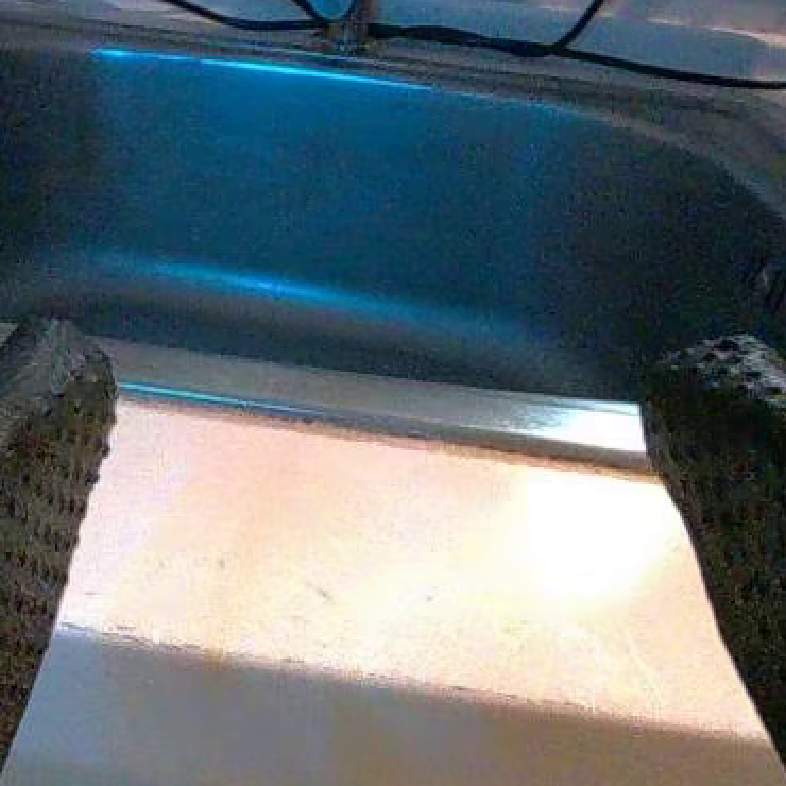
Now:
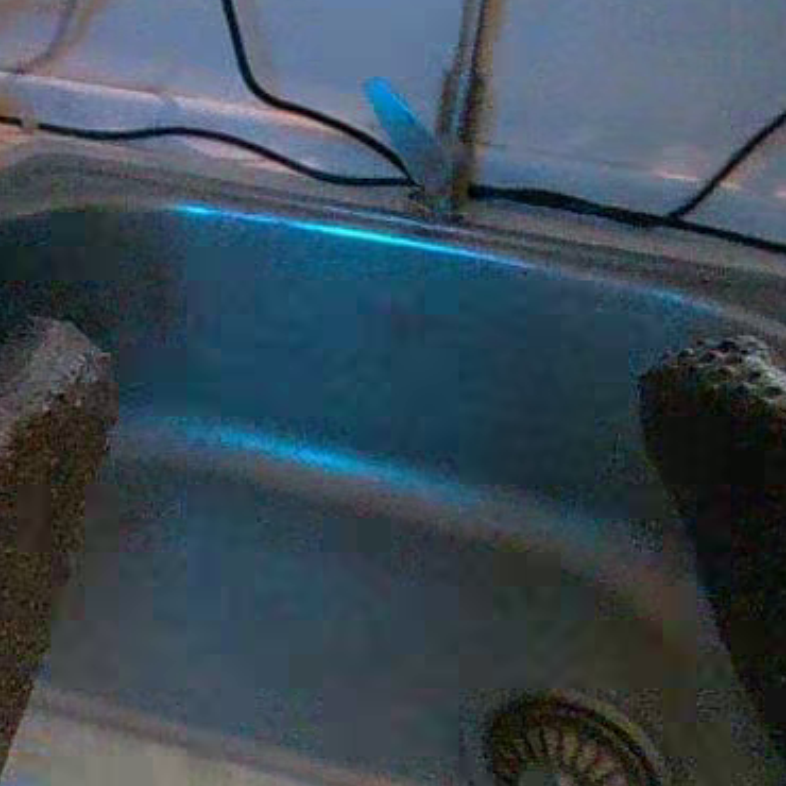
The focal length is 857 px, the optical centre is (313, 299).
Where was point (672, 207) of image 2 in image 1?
[557, 36]
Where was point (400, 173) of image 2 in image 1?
[305, 14]
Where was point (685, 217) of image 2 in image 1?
[569, 46]
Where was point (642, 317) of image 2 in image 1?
[528, 127]
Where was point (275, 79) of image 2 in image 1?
out of view
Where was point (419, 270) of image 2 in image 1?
[327, 98]
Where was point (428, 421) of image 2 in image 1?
[343, 241]
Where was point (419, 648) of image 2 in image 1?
hidden
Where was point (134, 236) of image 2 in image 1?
[56, 78]
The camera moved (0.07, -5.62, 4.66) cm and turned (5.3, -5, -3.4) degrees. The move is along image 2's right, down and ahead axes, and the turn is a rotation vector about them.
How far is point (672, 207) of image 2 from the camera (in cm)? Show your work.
Match in image 1: (557, 36)
Lens distortion: small
Corrected for the turn = (557, 36) rotated by (-5.3, 5, 3.4) degrees = (646, 131)
Shift in y = 131 − 207 = -76 px
Pixels from centre = 131 − 299 = -168 px
Depth = (focal length × move down − pixels from centre × move ahead) / shift = (857 × (-5.62) − (-168) × 4.66) / (-76) = (-4816.34 − (-782.88)) / (-76) = -4033.46 / (-76) = 53.1 cm
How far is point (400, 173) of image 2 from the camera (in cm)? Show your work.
Match in image 1: (305, 14)
Lens distortion: small
Corrected for the turn = (305, 14) rotated by (-5.3, 5, 3.4) degrees = (393, 101)
Shift in y = 101 − 173 = -72 px
Pixels from centre = 101 − 299 = -198 px
Depth = (focal length × move down − pixels from centre × move ahead) / shift = (857 × (-5.62) − (-198) × 4.66) / (-72) = (-4816.34 − (-922.68)) / (-72) = -3893.66 / (-72) = 54.1 cm
